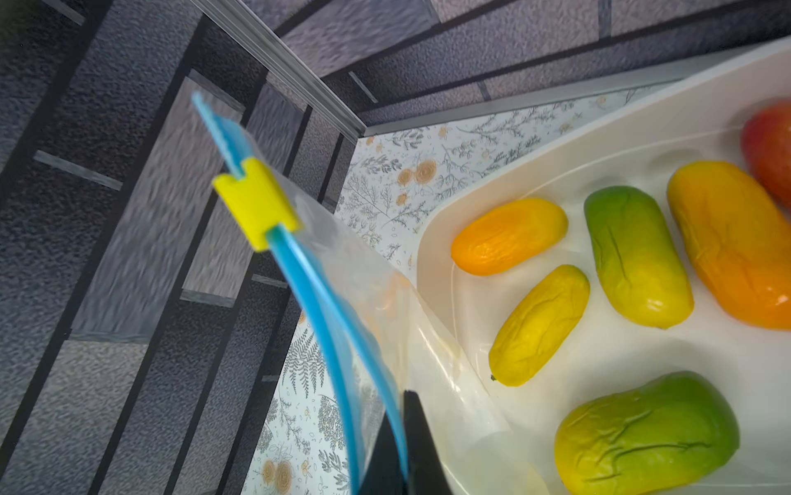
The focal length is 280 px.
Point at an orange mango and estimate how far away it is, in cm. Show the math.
Position in the image: (520, 229)
Endpoints: (494, 209), (522, 261)
Size in pixels = sqrt((522 - 494)^2 + (261 - 209)^2) = 59 px
Real size ≈ 5.8 cm
Distance from the camera = focal length * real size / size in pixels = 280 * 5.8 / 59 = 27.5 cm
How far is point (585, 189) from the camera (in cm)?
29.9
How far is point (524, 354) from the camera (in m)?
0.25
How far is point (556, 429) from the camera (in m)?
0.25
